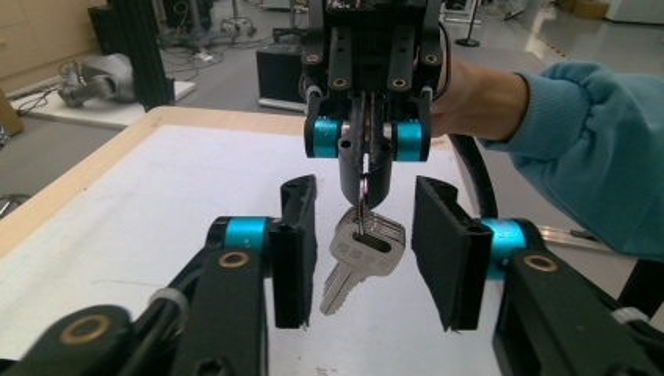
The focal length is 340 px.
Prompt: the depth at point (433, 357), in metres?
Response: 0.284 metres

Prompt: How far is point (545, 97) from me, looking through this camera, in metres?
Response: 0.245 metres

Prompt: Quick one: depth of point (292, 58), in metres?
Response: 2.045 metres

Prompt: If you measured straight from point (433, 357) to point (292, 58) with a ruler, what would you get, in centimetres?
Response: 201.4 centimetres

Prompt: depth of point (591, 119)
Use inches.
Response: 9.7 inches

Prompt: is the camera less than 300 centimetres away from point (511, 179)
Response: yes

